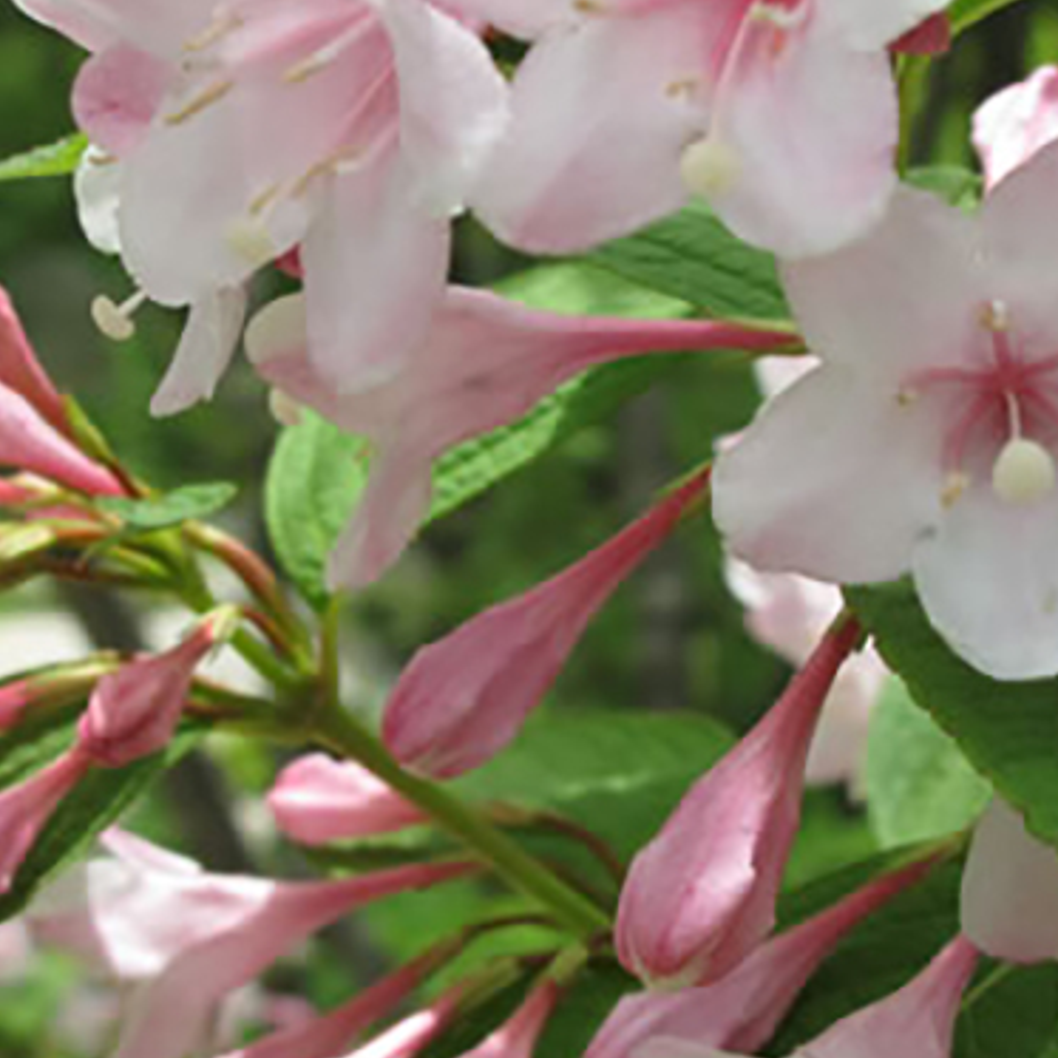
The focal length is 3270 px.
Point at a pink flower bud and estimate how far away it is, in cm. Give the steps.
Location: (727, 841)
Opposite edges: (648, 982), (849, 619)
Apparent size = √((849 − 648)² + (982 − 619)²) = 415 px
Real size ≈ 2.5 cm
Distance = focal length × real size / apparent size = 3270 × 2.5 / 415 = 19.7 cm
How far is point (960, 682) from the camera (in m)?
0.181
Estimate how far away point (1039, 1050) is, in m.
0.205
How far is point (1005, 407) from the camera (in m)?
0.189
